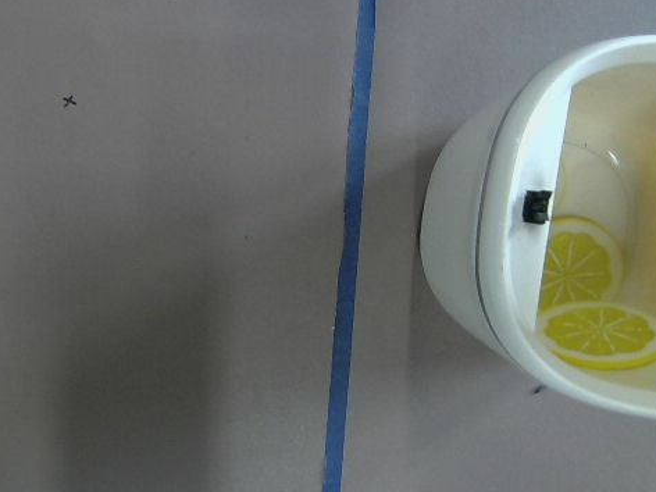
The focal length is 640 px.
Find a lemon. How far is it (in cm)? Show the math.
Position in the image: (583, 261)
Edges: (578, 301), (589, 221)
Size in pixels = sqrt((589 - 578)^2 + (301 - 221)^2) = 81 px
Actual size: about 4.4 cm
Distance = focal length * actual size / size in pixels = 640 * 4.4 / 81 = 34.8 cm
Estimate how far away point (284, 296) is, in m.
0.37
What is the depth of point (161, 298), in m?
0.37
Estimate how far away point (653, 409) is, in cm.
21.8
